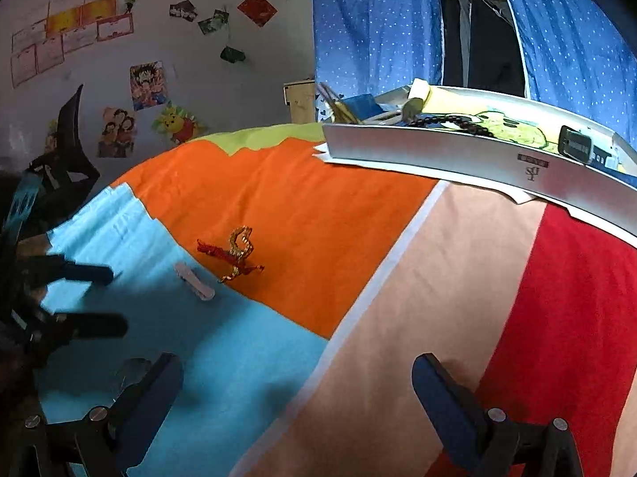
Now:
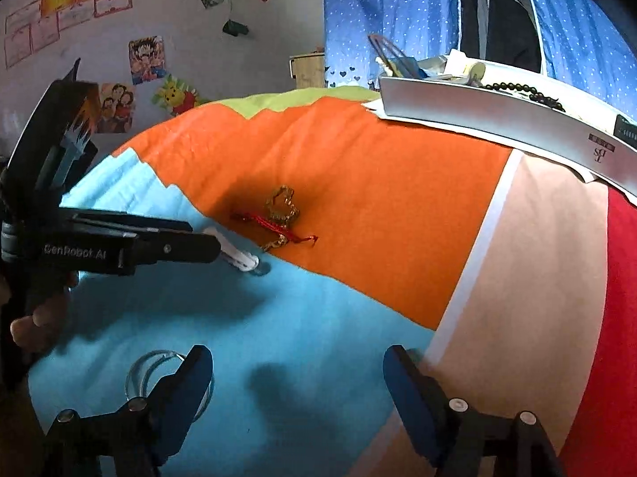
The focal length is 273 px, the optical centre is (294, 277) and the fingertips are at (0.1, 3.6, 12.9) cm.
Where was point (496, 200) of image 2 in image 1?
[408, 232]
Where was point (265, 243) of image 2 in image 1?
[222, 275]
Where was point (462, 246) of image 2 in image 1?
[368, 275]
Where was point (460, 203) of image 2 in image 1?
[376, 238]
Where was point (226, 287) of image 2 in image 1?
[189, 314]
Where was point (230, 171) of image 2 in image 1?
[204, 210]
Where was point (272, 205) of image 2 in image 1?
[233, 242]
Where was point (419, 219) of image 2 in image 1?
[340, 253]
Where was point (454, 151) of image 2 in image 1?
[381, 190]
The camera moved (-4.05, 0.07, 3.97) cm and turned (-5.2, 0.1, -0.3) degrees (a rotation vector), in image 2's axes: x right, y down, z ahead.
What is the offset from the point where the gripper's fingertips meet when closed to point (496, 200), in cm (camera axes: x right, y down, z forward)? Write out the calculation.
Same point in image 1: (408, 232)
Lens distortion: too large to triangulate
Depth ≈ 11.9 cm
Right of the camera ≈ 11.5 cm
Down from the camera ≈ -4.4 cm
From the fingertips = (right, down, depth) - fingertips = (11.5, -4.4, 11.9) - (0.1, 3.6, 12.9) = (11.4, -8.0, -1.0) cm
Would closing now pinch that exact spot? no
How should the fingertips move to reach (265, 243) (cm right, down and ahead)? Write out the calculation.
Same point in image 1: (222, 275)
Lens distortion: small
Without the rotation = (222, 275) rotated by (5.2, -0.1, 0.3) degrees = (221, 250)
Disparity in x = 221 - 265 = -44 px
Pixels from centre = 221 - 294 = -73 px
Depth = (focal length · move right - pixels from centre · move ahead) / disparity = (273 · (-4.05) - (-73) · 3.97) / (-44) = (-1105.65 - (-289.81)) / (-44) = -815.84 / (-44) = 18.5 cm
Right of the camera = (x - centre x) · depth / focal length = (265 - 294) · 18.5 / 273 = -2.0 cm
Down from the camera = (y - centre y) · depth / focal length = (243 - 277) · 18.5 / 273 = -2.3 cm
From the fingertips = (right, down, depth) - fingertips = (-2.0, -2.3, 18.5) - (0.1, 3.6, 12.9) = (-2.1, -5.9, 5.6) cm
Would closing now pinch that exact spot? no
